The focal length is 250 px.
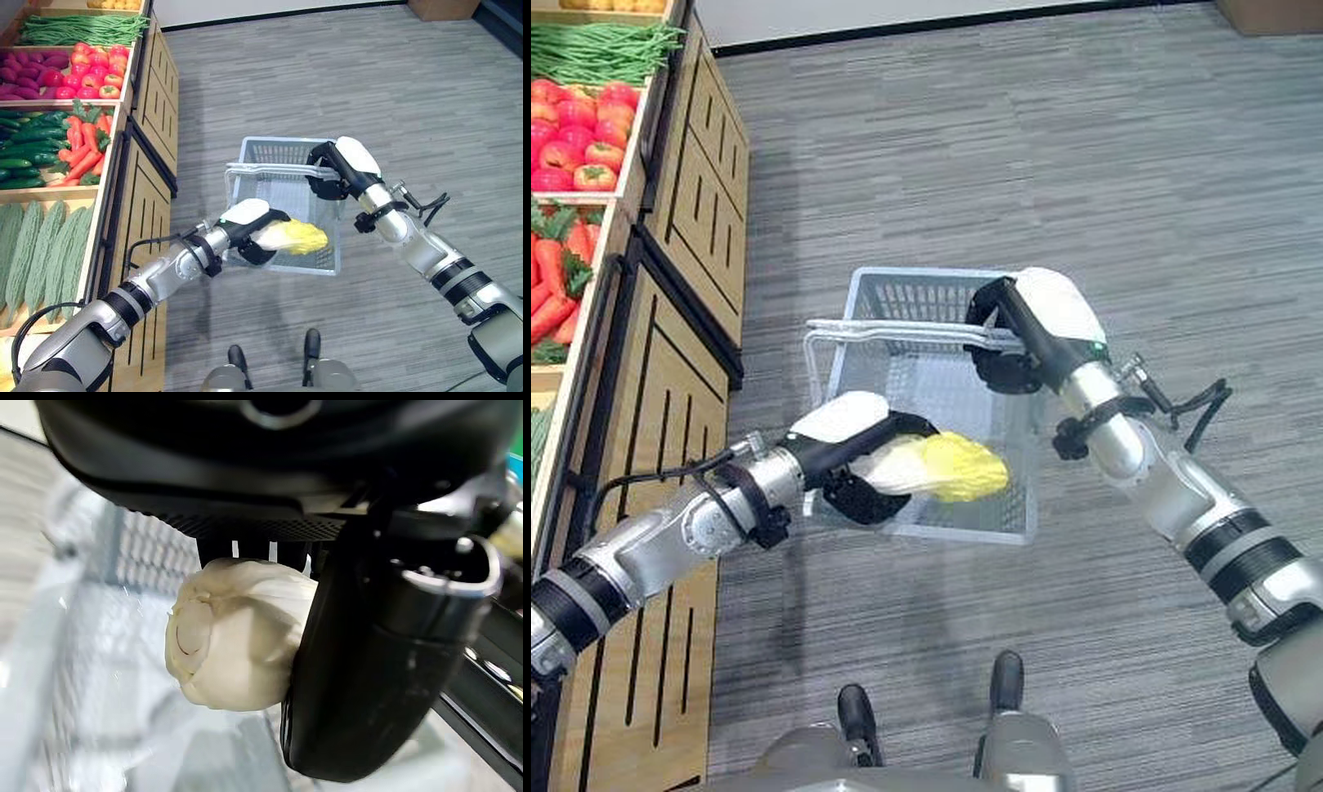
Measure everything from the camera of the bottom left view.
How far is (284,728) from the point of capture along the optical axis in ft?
0.298

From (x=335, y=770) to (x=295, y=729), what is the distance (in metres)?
0.020

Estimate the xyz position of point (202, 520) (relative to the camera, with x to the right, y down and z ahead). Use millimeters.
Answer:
(-20, -24, 70)

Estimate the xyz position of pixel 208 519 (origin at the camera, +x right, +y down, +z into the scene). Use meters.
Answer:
(-0.018, -0.024, 0.068)

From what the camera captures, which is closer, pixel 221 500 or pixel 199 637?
pixel 221 500

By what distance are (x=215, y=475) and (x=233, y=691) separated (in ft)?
0.247

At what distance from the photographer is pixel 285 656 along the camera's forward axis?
9.0 centimetres

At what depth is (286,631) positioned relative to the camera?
9.3 cm

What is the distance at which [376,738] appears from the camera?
0.070 metres

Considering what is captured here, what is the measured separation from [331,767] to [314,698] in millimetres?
31

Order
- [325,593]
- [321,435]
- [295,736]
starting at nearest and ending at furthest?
1. [321,435]
2. [325,593]
3. [295,736]

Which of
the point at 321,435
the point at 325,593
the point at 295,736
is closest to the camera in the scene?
the point at 321,435

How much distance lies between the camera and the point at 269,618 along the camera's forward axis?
0.095 meters

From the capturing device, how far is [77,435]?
1.71 inches

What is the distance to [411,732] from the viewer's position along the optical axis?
0.069 meters

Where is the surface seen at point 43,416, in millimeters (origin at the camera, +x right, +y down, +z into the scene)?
(-41, -34, 42)

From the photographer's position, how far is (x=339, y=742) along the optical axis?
74 mm

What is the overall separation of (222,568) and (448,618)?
0.269ft

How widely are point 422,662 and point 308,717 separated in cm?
3.8

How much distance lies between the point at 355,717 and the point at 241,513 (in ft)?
0.202

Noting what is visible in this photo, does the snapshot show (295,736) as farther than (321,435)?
Yes

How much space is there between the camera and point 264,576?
106mm

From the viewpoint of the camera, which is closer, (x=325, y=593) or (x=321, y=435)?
(x=321, y=435)
